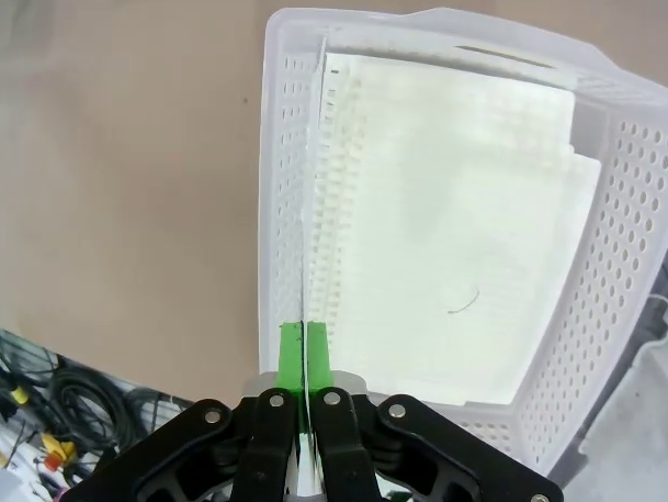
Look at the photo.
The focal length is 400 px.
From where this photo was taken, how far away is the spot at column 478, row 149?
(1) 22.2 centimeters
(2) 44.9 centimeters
(1) 22.2 centimeters
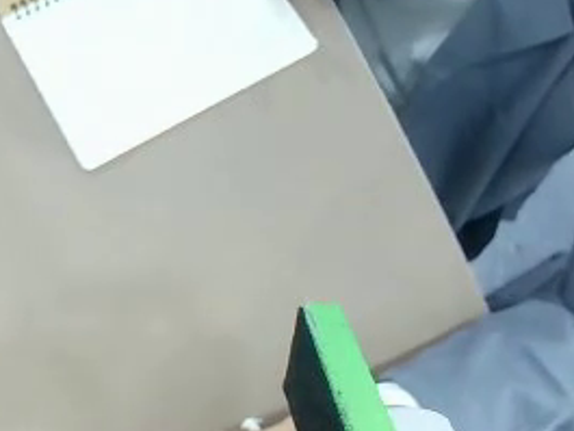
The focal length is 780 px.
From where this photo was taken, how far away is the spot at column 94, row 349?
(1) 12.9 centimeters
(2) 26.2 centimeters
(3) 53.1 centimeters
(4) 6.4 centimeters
(3) 53.1 centimeters
